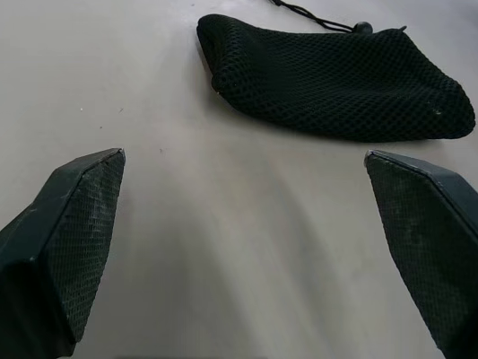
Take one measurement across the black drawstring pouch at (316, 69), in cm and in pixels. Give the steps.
Real size ≈ 15.0 cm
Opposite edges: (197, 34), (474, 115)
Size in pixels = √((474 − 197)² + (115 − 34)²) = 289 px
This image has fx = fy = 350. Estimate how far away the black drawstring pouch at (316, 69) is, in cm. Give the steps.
Distance from the camera = focal length × real size ÷ size in pixels = 350 × 15.0 ÷ 289 = 18.2 cm
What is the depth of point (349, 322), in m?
0.11
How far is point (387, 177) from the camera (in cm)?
9.2
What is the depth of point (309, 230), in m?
0.13
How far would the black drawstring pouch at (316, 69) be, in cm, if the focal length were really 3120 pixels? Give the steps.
Distance from the camera = focal length × real size ÷ size in pixels = 3120 × 15.0 ÷ 289 = 161.9 cm
